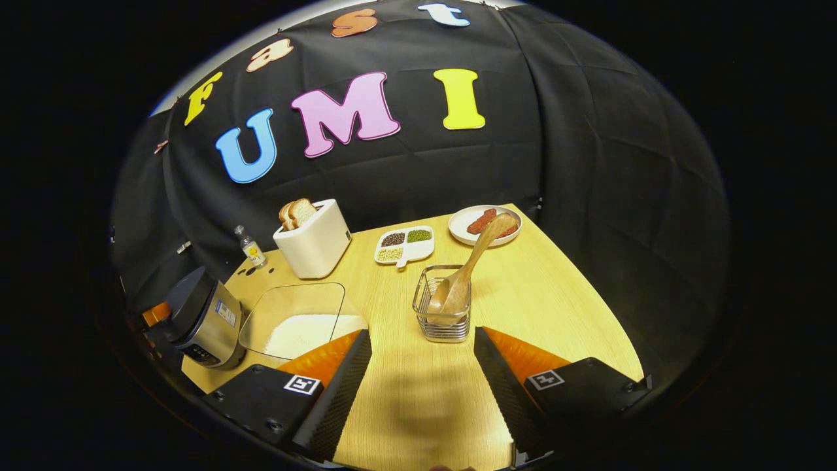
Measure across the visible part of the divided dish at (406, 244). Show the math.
Actual span ≈ 16.0 cm
Edge pixels: (375, 252), (434, 242)
Apparent span = √((434 - 375)² + (252 - 242)²) = 60 px
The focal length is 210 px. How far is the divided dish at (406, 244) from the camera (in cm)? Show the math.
Depth = focal length · actual span / apparent span = 210 · 16.0 / 60 = 56.0 cm
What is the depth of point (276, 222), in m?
0.71
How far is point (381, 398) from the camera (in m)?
0.22
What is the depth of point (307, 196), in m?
0.69
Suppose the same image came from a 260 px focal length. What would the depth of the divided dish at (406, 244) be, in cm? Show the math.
Depth = focal length · actual span / apparent span = 260 · 16.0 / 60 = 69.3 cm
